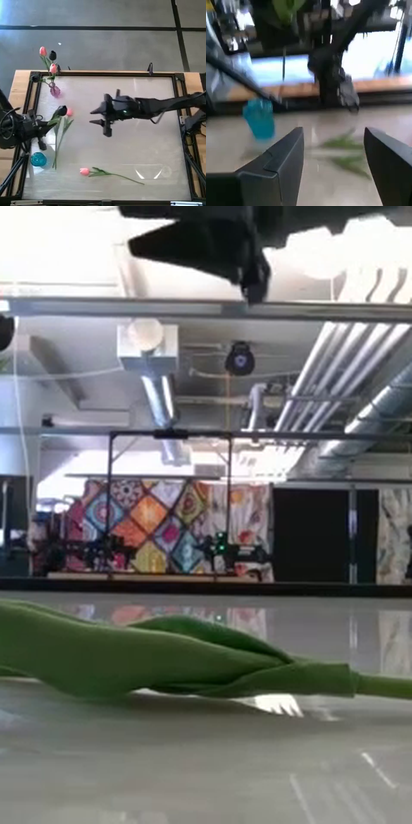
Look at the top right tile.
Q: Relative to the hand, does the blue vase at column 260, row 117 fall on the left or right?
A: left
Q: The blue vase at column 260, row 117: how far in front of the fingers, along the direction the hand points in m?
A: 0.290
